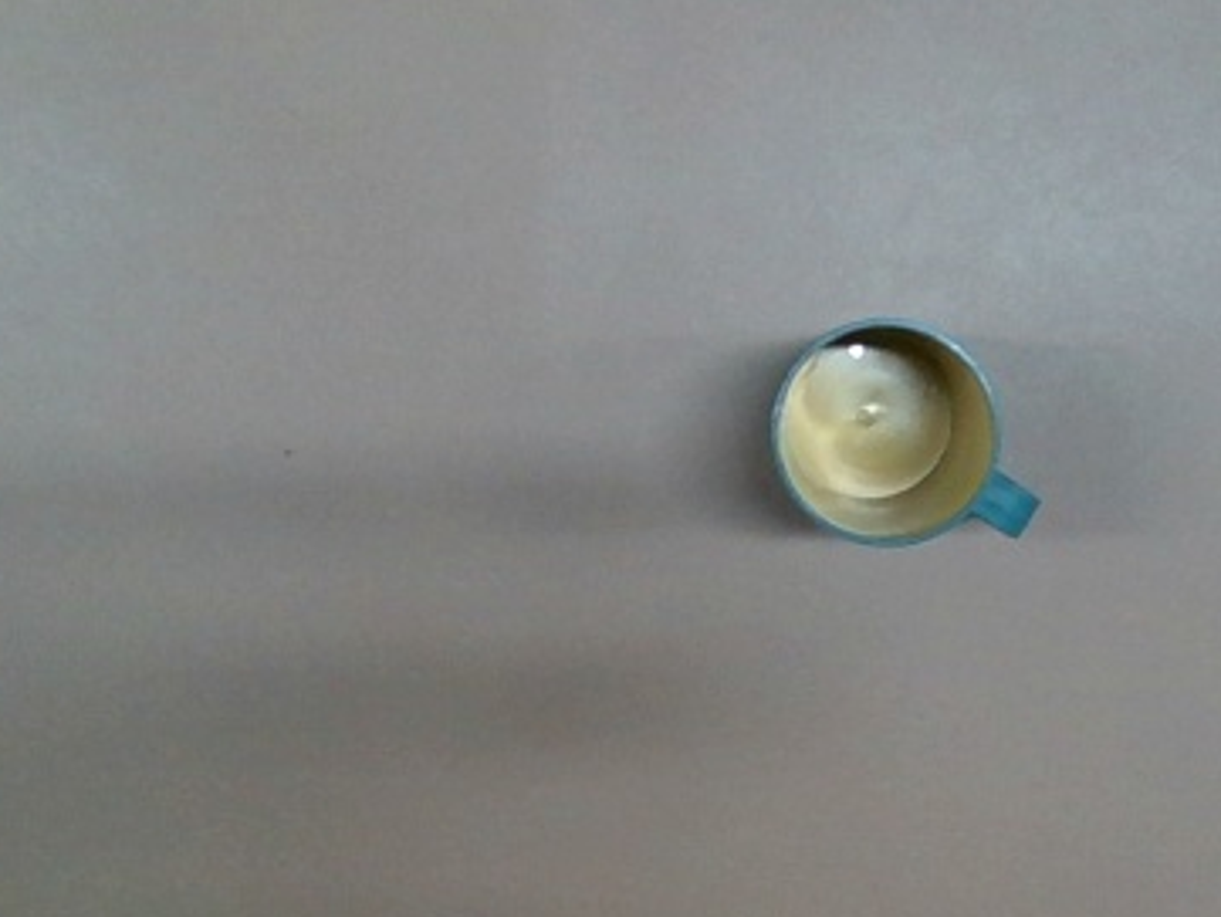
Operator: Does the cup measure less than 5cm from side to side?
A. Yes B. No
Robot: B
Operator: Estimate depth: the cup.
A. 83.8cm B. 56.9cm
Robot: B
